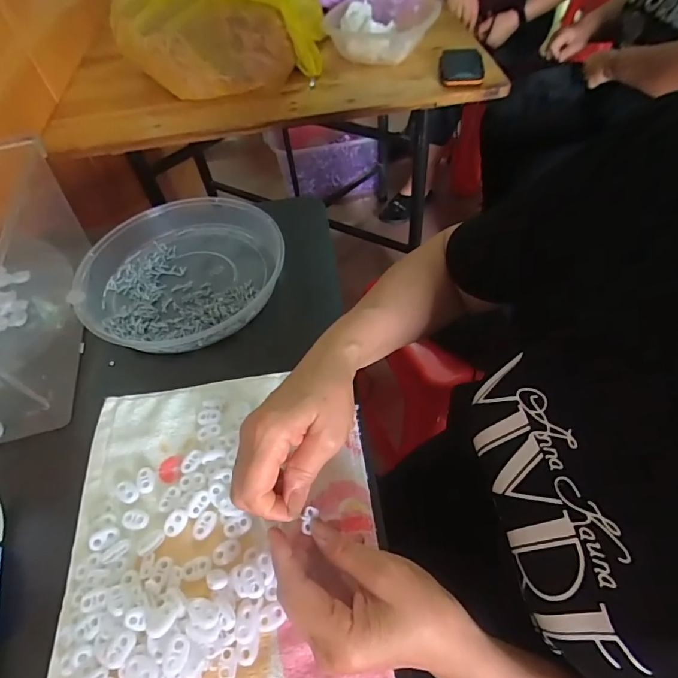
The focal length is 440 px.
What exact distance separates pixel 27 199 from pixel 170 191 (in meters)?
1.099

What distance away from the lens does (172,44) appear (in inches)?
31.60

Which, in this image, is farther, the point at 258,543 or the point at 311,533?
the point at 258,543

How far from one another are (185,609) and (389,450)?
78.6cm

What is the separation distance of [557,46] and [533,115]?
7.37 inches

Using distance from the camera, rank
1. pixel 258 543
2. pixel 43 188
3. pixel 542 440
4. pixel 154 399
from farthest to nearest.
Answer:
pixel 43 188 > pixel 154 399 > pixel 258 543 > pixel 542 440

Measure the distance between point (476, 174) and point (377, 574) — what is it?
5.800ft

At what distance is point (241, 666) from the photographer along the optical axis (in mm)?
294

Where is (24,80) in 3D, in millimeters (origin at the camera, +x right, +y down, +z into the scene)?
(-630, -517, 874)

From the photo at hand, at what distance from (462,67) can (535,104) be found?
416 millimetres

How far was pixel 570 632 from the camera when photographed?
267 mm

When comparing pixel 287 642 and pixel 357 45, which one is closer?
pixel 287 642

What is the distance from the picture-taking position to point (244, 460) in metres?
0.281

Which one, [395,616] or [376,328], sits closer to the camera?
[395,616]

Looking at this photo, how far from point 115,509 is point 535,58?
1653 millimetres

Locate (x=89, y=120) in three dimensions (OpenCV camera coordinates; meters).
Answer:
(-0.497, -0.435, 0.870)

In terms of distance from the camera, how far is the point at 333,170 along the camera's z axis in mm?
1905

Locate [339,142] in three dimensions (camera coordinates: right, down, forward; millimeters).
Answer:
(1, -778, 1727)

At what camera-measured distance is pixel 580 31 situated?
44.28 inches

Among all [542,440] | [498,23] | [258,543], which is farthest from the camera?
[498,23]

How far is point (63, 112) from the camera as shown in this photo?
885mm

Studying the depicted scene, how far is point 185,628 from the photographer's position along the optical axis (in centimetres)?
29.9

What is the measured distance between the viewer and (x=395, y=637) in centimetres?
24.9
